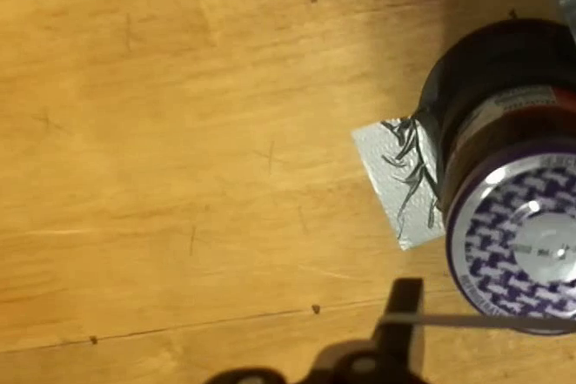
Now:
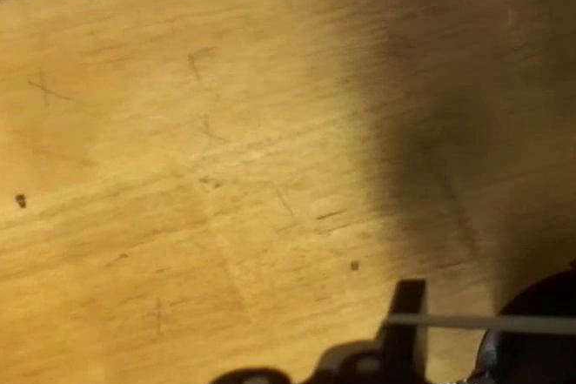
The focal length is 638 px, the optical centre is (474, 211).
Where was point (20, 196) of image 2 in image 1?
out of view
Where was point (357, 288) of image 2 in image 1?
[315, 20]
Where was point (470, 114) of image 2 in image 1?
out of view
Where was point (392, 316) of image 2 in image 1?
on the gripper
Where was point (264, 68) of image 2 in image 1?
out of view
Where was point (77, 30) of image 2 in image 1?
out of view
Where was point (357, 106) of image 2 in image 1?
out of view
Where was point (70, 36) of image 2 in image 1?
out of view
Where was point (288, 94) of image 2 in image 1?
out of view
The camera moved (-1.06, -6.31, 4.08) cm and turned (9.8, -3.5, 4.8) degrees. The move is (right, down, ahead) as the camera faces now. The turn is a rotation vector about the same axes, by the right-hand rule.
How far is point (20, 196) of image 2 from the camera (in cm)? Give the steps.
Same point in image 1: out of view, so can't triangulate
Depth by eye: about 26.4 cm
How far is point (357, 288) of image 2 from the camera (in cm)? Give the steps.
Same point in image 1: (315, 20)
Lens distortion: small
Without the rotation = (315, 20) rotated by (-9.8, 3.5, -4.8) degrees = (350, 147)
Parallax in y = 147 - 288 = -141 px
Pixels from centre = 147 - 211 = -64 px
Depth = (focal length * move down - pixels from centre * move ahead) / parallax = (638 * (-6.31) - (-64) * 4.08) / (-141) = (-4025.78 - (-261.12)) / (-141) = -3764.66 / (-141) = 26.7 cm
